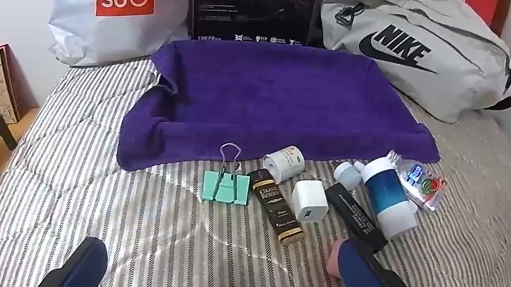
Would choosing the white charger cube located at (309, 201) be an error if the request was for whichever of the white charger cube located at (309, 201) and the mint binder clip located at (226, 188) is further right in the image? Return JSON.

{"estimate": "no"}

Suppose the image is cut in two down the middle and only the right piece is saved. Is the blue-and-white cylinder located at (391, 197) in the saved piece? Return JSON.

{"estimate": "yes"}

Which side of the blue-and-white cylinder located at (391, 197) would I tap, right or left as seen in the image, to move it farther from the brown-and-gold tube located at (277, 208)? Return JSON.

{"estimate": "left"}

Camera's view: is leftward or rightward the way to push the black bar located at (355, 215) so it ends up touching the brown-and-gold tube located at (277, 208)? Return JSON.

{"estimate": "leftward"}

If you counted objects on each side of the photo's vertical midline, which side's count, left or right, would include the black bar located at (355, 215)? Return JSON.

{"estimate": "right"}

